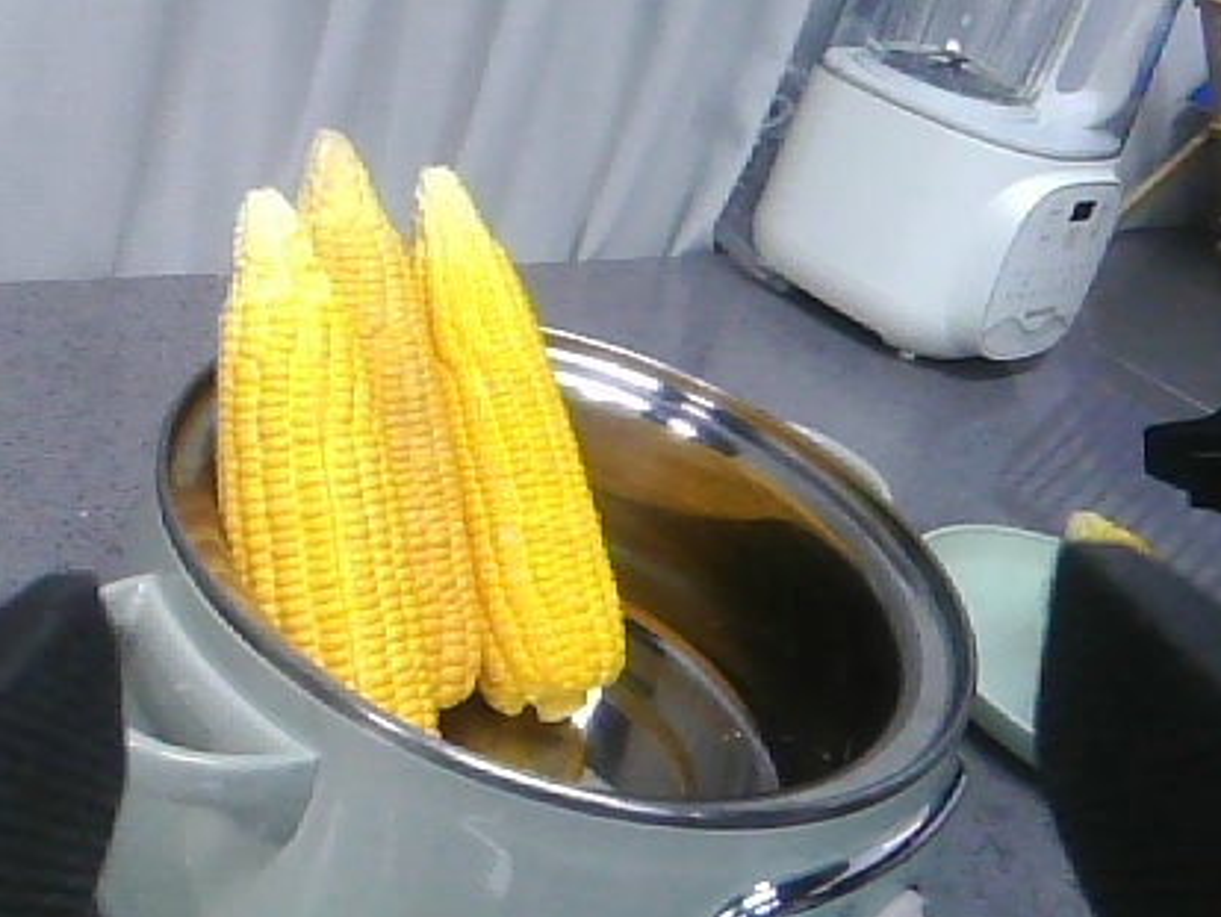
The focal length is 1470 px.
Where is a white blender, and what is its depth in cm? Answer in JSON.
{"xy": [942, 201], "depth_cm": 93.3}
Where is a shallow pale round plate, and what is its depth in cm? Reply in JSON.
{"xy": [995, 564], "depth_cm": 72.7}
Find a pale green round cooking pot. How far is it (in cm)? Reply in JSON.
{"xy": [659, 874], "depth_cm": 31.5}
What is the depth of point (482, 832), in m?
0.311
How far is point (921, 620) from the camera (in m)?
0.432
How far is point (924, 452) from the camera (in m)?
0.901
